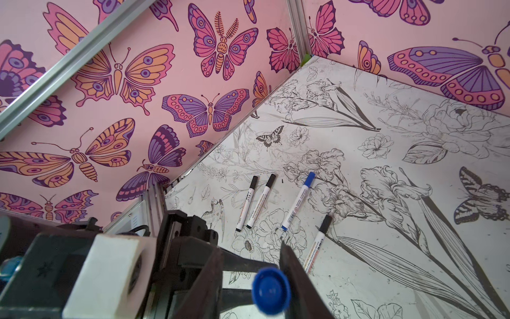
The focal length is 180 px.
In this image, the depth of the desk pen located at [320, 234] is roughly 35 centimetres.
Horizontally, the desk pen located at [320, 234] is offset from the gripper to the right.
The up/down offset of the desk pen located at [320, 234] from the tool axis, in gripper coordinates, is 20 centimetres down.
